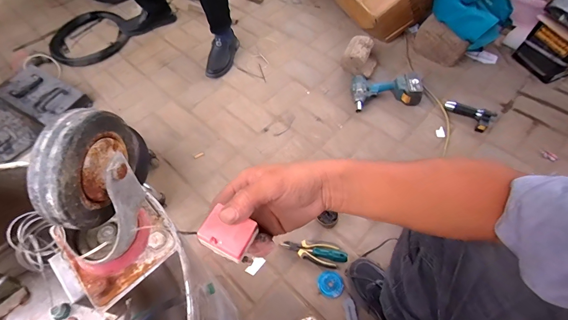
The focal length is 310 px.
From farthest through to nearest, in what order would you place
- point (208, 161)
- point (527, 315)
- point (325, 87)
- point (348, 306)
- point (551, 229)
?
point (325, 87)
point (208, 161)
point (348, 306)
point (527, 315)
point (551, 229)

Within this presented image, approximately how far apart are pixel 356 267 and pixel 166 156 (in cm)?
71.2

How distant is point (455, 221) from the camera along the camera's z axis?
0.341 m

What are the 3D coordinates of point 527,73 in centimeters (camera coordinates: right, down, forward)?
(89.6, -31.8, 114.6)

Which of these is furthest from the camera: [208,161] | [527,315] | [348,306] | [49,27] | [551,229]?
[49,27]

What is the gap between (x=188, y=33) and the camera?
1.388 meters

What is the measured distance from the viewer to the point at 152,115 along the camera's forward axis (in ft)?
3.746

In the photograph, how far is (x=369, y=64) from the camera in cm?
118.2

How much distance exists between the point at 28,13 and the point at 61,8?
0.590ft

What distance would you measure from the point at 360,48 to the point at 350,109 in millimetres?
237

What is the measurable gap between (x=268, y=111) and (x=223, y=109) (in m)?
0.173

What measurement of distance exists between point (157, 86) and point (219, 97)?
0.887 ft

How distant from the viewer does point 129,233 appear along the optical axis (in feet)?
0.893

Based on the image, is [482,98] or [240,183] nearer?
[240,183]

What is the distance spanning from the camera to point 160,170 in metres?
1.018

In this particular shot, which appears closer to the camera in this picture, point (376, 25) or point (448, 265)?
point (448, 265)

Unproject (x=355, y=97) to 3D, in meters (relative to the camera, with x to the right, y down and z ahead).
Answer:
(0.259, -0.228, 1.109)

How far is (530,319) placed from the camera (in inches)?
15.50

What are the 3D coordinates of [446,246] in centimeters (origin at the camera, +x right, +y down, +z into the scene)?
(22.1, 11.8, 42.6)

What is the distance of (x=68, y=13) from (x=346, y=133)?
1513 millimetres

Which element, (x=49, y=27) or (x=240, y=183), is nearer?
(x=240, y=183)

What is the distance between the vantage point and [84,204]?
0.234 meters

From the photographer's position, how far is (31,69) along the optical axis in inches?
47.57
